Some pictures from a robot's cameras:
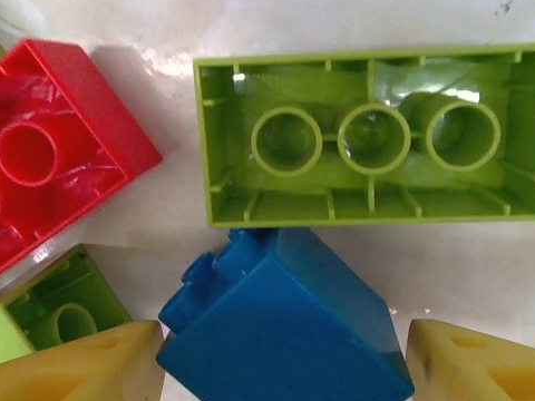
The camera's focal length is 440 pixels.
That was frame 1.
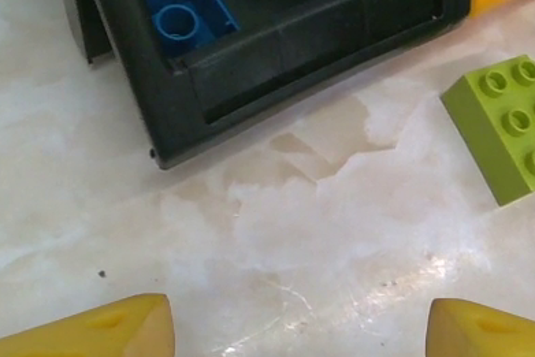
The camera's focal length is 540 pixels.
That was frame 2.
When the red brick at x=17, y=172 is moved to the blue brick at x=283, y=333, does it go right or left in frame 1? Right
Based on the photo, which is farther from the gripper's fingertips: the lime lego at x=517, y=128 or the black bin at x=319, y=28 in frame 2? The lime lego
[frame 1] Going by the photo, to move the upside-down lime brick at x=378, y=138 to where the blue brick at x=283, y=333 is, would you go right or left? Left
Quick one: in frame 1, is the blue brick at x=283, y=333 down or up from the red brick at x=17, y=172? Down
